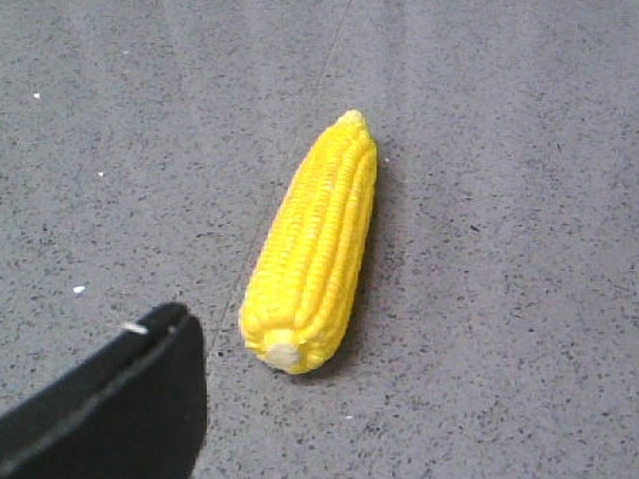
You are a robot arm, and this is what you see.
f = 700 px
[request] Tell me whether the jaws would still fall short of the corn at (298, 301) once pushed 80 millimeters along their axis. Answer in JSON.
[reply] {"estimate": true}
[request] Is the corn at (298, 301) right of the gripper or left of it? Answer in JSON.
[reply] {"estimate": "left"}
